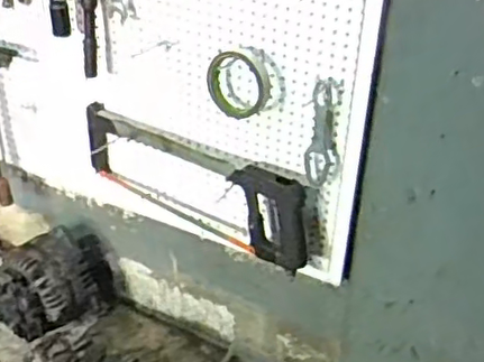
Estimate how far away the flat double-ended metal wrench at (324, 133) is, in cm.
95.3
